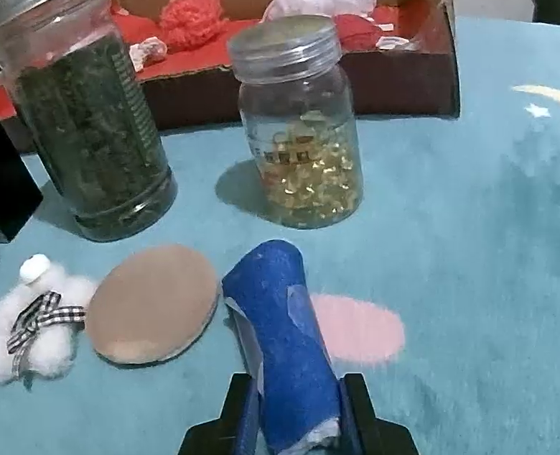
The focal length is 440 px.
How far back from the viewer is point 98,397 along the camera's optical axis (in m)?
0.138

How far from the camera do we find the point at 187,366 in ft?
0.464

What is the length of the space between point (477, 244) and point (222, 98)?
166mm

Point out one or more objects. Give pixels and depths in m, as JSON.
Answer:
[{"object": "blue rolled cloth", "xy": [287, 342], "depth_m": 0.122}, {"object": "checked bow", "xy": [36, 331], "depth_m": 0.149}]

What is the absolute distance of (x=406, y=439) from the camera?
0.082 meters

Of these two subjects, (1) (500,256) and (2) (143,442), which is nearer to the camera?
(2) (143,442)

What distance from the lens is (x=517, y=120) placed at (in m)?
0.221

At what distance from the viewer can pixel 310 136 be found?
15.9cm

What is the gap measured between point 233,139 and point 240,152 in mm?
18

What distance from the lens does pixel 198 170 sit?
0.235 metres

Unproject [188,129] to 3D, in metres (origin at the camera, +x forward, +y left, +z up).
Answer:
(0.278, 0.059, 0.064)

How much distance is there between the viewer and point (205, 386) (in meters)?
0.134

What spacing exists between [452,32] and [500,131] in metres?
0.059

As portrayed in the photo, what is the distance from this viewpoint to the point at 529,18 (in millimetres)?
1061

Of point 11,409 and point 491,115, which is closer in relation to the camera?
point 11,409

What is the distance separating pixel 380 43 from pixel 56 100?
210 millimetres

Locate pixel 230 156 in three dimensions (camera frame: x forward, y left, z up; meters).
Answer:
(0.240, 0.027, 0.039)
